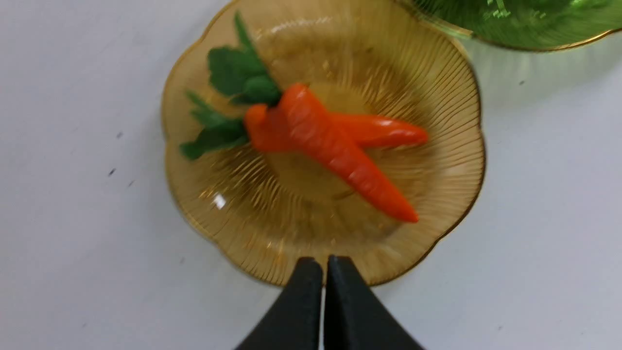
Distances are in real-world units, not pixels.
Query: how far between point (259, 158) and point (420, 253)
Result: around 149 millimeters
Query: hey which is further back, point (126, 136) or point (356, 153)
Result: point (126, 136)
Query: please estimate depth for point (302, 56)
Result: around 358 millimeters
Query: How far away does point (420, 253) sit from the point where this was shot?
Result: around 319 millimeters
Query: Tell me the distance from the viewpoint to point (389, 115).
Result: around 350 millimeters
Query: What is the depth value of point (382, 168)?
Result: around 351 millimeters
